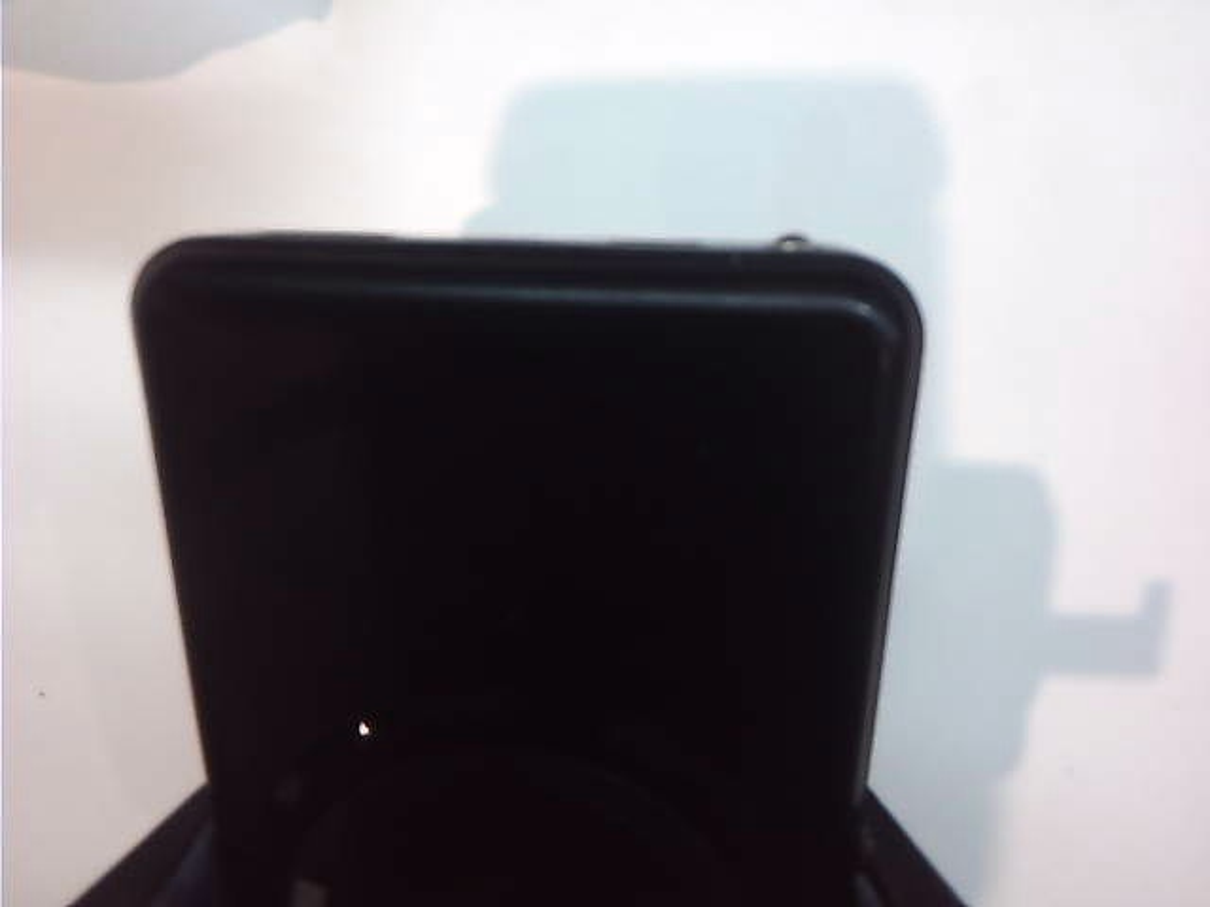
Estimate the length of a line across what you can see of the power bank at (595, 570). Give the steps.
True span ≈ 6.5 cm
Edge pixels: (174, 570), (893, 570)
Apparent span = 893 − 174 = 719 px
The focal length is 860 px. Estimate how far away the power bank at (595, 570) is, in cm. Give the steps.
Depth = focal length × true span / apparent span = 860 × 6.5 / 719 = 7.8 cm
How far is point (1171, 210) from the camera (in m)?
0.159
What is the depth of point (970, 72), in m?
0.159
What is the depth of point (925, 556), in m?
0.171
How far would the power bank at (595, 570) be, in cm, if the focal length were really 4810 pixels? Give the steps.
Depth = focal length × true span / apparent span = 4810 × 6.5 / 719 = 43.5 cm
